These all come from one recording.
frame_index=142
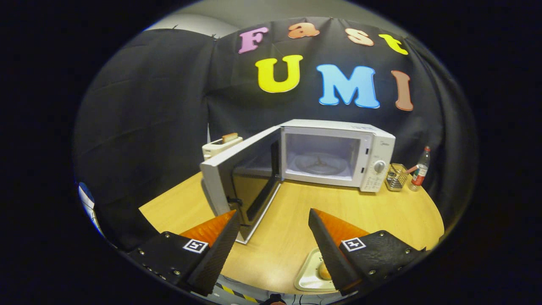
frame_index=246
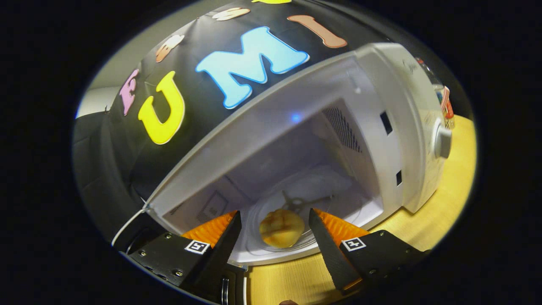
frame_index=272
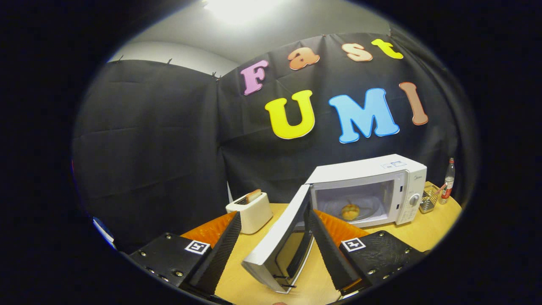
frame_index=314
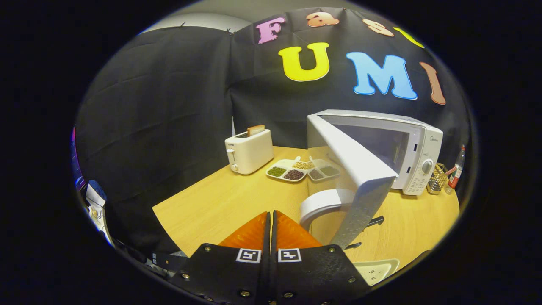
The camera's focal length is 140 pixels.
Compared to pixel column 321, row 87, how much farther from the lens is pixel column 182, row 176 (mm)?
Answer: About 95 mm
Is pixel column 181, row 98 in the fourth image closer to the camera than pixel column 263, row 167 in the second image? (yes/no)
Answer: No
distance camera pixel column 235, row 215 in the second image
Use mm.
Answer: About 133 mm
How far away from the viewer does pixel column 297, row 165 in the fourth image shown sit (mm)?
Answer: About 541 mm
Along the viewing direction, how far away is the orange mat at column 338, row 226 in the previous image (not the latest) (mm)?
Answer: About 101 mm
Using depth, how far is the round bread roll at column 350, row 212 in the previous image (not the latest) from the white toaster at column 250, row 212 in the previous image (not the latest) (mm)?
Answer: About 362 mm
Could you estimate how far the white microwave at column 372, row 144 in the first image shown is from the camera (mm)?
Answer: About 328 mm
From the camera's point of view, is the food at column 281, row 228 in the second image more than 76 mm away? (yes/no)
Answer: Yes
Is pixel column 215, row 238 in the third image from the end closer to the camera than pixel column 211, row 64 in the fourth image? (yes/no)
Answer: Yes
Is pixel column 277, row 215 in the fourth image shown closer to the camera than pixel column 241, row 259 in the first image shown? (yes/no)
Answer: Yes
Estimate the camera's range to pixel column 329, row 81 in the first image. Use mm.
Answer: About 612 mm
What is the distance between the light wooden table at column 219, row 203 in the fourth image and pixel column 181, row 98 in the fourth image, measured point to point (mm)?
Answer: About 685 mm
